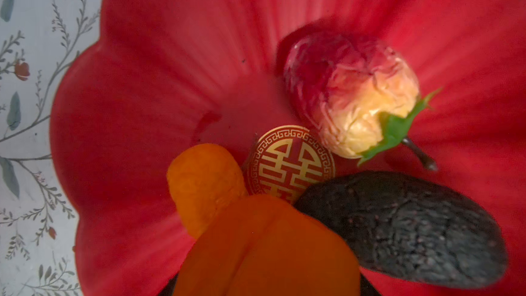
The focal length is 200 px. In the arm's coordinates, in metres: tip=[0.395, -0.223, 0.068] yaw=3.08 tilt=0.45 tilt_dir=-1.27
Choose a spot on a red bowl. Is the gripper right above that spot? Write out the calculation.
Red bowl: at (175, 82)
Spot straight below the gripper: (277, 232)
Error right in the image ≈ -0.061 m
Error up in the image ≈ 0.093 m
Image right, in the arm's axes = (cos(yaw), sin(yaw)) = (cos(3.08), sin(3.08)) = (-0.998, 0.062)
Image up, in the arm's axes = (-sin(yaw), cos(yaw)) = (-0.062, -0.998)
Move = error right * image right + error up * image up = -0.061 * (-0.998, 0.062) + 0.093 * (-0.062, -0.998) = (0.055, -0.097) m
Target = tip + move = (0.395, -0.223) + (0.055, -0.097) = (0.450, -0.320) m
Distance to move = sqrt(0.055^2 + (-0.097)^2) = 0.112 m
Lined up (within 0.02 m)? 0.112 >= 0.02, so no
